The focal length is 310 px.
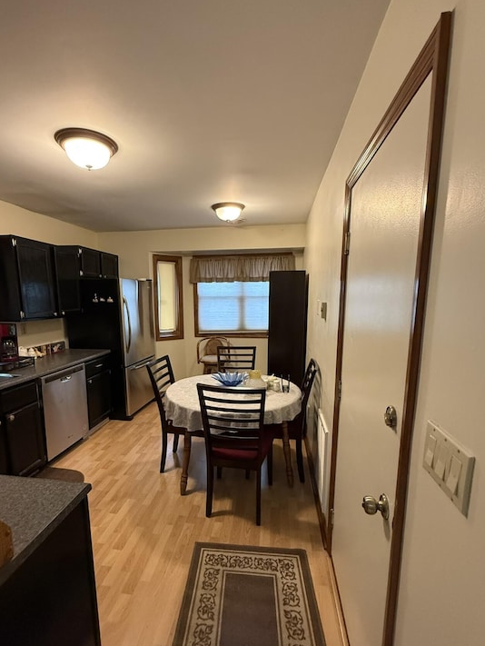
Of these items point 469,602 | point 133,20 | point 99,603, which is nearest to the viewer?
point 469,602

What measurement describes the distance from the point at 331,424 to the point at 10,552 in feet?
5.11

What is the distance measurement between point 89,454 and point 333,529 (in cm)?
240

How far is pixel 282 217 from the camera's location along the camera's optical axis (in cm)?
419

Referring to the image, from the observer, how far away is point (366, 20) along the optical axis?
1.26m

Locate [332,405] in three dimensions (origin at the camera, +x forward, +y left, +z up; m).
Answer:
(1.83, -0.52, -0.49)

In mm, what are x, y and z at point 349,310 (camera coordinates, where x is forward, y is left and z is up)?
(1549, -506, 50)

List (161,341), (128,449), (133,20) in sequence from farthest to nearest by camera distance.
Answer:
(161,341)
(128,449)
(133,20)

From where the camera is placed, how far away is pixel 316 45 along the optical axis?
4.49 ft

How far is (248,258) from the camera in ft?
16.4

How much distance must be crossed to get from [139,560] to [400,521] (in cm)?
161

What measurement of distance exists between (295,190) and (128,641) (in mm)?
3371

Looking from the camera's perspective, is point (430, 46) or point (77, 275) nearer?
point (430, 46)

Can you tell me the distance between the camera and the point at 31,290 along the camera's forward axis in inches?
118

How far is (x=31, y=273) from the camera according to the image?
9.85 ft

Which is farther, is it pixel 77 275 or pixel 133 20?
pixel 77 275

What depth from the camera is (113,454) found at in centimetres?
296

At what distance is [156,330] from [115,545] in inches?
127

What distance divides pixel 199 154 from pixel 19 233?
2.32 meters

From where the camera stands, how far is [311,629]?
4.50ft

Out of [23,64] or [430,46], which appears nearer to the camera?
[430,46]

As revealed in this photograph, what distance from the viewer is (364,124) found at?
4.78ft

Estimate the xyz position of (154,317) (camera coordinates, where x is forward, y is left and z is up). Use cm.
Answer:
(466, 132, 5)
